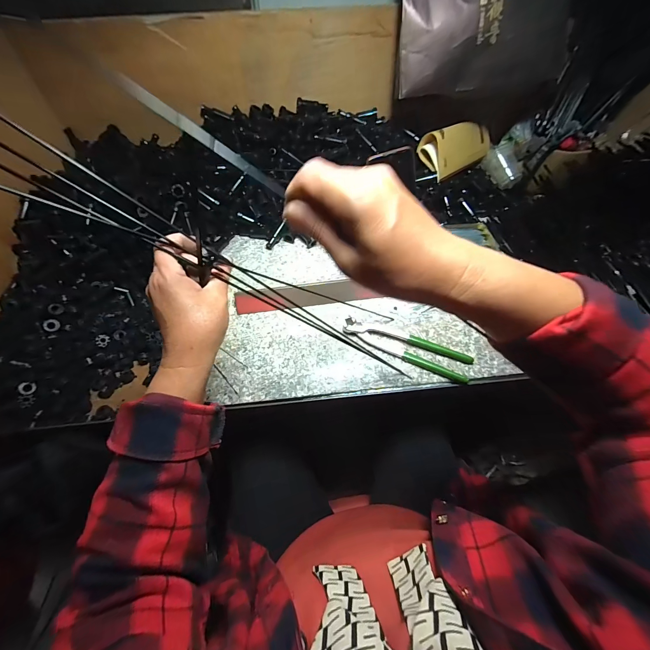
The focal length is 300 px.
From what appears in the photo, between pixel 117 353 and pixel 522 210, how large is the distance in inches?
30.93

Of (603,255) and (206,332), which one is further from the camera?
(603,255)

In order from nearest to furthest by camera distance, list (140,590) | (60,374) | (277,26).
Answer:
(140,590) → (60,374) → (277,26)

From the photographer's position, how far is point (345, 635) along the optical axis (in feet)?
0.656

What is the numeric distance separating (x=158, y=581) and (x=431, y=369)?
0.384 metres

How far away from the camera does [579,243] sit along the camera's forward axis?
517mm

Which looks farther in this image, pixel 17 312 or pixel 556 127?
pixel 556 127

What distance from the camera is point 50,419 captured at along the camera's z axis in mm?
443

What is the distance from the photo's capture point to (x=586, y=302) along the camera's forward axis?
0.633 ft

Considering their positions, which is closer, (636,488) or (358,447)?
(636,488)

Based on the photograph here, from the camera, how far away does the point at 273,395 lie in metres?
0.439

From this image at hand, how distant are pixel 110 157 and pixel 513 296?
789 millimetres

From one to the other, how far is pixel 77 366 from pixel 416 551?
513mm

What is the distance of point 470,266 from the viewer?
0.192 m

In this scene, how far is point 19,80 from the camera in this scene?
57.6 cm

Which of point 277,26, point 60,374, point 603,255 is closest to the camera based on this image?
point 60,374

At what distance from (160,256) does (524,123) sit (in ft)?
2.606

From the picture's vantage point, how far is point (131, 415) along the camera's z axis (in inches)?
9.82

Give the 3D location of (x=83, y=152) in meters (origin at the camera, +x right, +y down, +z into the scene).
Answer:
(-0.512, -0.366, 0.644)

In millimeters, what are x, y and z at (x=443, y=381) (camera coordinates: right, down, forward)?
(176, 84, 449)

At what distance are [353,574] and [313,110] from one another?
81.3cm

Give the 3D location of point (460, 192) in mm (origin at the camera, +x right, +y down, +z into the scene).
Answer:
(304, -298, 683)

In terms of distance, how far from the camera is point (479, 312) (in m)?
0.203
